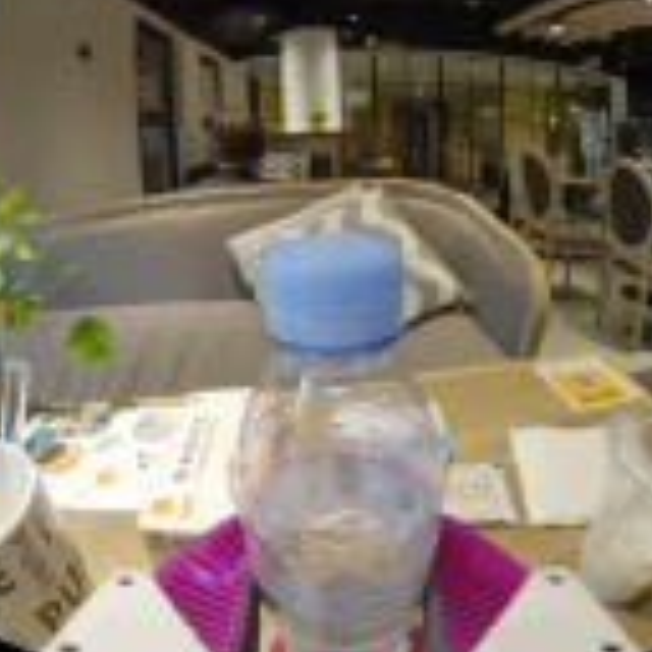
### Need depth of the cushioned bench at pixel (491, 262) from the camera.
105.1 cm.

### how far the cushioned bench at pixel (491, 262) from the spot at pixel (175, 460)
96.0 cm.

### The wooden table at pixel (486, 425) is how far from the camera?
38.5 cm.

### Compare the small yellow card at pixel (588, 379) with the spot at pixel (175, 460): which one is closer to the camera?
The spot at pixel (175, 460).

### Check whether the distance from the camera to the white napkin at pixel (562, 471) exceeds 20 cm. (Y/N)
Y.

